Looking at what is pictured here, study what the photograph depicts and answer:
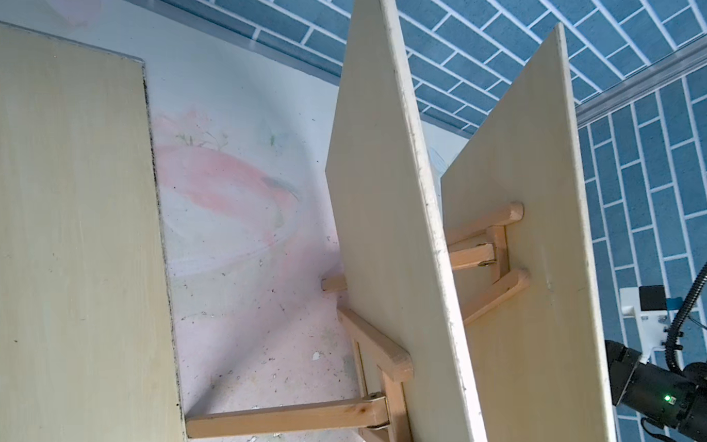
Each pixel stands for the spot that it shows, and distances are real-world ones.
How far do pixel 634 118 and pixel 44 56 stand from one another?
919 millimetres

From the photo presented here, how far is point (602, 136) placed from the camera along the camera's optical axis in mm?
731

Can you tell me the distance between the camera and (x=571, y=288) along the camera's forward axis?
0.923ft

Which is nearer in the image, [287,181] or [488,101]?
[287,181]

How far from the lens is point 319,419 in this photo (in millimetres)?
260

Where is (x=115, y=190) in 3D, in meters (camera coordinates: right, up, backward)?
(-0.244, 0.025, -0.393)

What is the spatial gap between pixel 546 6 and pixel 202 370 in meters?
0.650

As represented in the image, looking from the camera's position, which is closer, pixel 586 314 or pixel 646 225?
pixel 586 314

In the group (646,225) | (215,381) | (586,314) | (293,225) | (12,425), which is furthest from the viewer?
(646,225)

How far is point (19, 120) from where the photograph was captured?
372mm

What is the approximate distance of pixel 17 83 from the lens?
383 mm

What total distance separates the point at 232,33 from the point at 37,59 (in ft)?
0.741

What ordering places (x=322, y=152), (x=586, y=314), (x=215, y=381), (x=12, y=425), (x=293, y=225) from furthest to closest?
(x=322, y=152), (x=293, y=225), (x=215, y=381), (x=12, y=425), (x=586, y=314)

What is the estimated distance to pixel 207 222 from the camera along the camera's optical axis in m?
0.439

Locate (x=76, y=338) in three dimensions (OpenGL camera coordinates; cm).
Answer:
(-25.6, -10.4, -33.5)

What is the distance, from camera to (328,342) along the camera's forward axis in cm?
47.2

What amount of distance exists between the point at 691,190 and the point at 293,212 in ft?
2.325

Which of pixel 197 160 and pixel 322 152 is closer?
pixel 197 160

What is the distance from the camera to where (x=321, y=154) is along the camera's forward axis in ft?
1.827

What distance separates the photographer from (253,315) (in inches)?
17.00

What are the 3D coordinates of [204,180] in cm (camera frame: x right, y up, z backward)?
(-17.8, 4.0, -45.2)

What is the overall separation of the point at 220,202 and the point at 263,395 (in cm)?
22.8

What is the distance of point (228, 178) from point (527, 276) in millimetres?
375
